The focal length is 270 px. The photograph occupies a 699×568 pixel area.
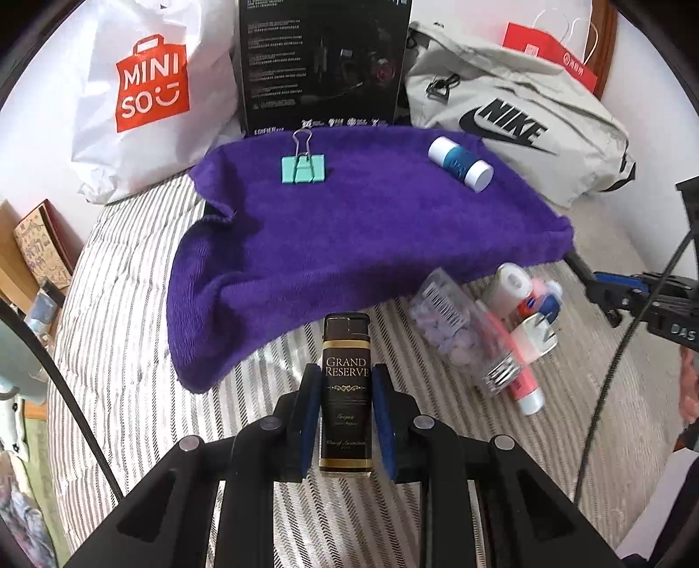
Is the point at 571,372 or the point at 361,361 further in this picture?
the point at 571,372

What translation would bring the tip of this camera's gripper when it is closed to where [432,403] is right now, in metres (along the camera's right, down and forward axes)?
(0.051, 0.025, 0.014)

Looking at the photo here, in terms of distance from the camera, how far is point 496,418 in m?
0.139

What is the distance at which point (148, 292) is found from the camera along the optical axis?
6.91 inches

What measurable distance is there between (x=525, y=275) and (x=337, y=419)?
163 mm

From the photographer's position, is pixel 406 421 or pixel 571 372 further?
pixel 571 372

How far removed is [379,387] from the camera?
0.101 meters

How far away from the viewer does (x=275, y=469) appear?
0.205ft

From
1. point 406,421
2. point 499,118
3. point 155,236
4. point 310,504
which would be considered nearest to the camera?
point 406,421

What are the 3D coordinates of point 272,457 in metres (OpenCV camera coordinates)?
(-0.021, 0.045, 0.066)

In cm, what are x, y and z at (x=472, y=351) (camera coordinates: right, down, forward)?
(8.1, 3.1, 15.6)

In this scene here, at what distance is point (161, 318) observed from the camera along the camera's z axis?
16.4 cm

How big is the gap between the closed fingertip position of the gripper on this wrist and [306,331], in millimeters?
46

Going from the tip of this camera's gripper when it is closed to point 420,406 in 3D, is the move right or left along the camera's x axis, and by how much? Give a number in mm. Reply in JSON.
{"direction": "right", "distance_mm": 44}

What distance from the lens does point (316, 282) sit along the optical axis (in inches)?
5.68

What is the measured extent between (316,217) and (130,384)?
0.197 m

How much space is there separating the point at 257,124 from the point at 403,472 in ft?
1.253

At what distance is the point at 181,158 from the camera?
237mm

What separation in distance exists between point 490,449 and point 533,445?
0.379 ft

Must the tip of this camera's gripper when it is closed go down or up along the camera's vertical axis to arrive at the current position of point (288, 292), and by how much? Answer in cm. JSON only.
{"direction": "up", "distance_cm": 4.1}

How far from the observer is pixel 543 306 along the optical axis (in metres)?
0.151

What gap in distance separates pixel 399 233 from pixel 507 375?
0.451ft

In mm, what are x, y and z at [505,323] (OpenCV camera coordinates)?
(120, 16, 176)

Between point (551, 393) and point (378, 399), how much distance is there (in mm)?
151

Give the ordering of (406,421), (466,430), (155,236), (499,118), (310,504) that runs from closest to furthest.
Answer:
(406,421), (310,504), (466,430), (155,236), (499,118)

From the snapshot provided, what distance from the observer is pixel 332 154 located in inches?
10.54

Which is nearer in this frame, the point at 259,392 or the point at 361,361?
the point at 361,361
